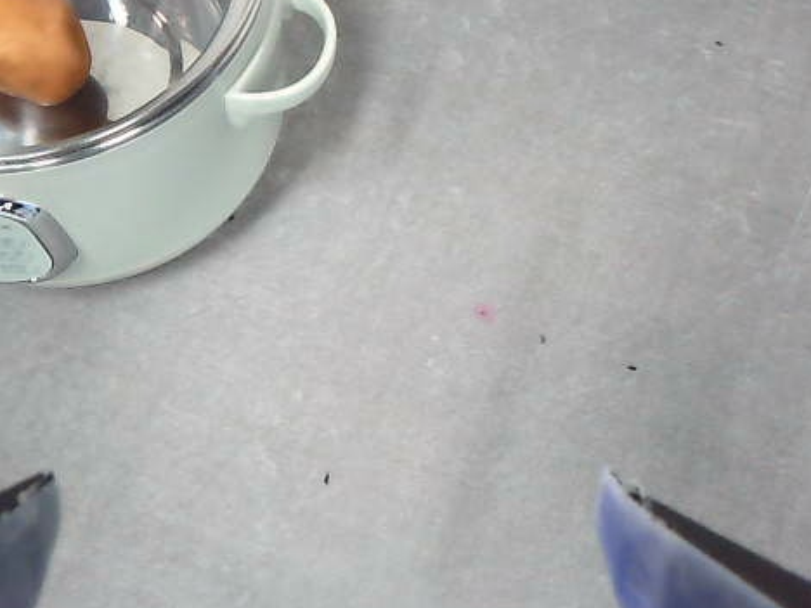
Prompt: Sharing only one half of the picture, left or right, which half would mostly show the potato at (4, 28)?
Response: left

Prompt: Which thirds line would the pot at (125, 191) have to cross the centre of the frame to reach: left or right?
Response: right

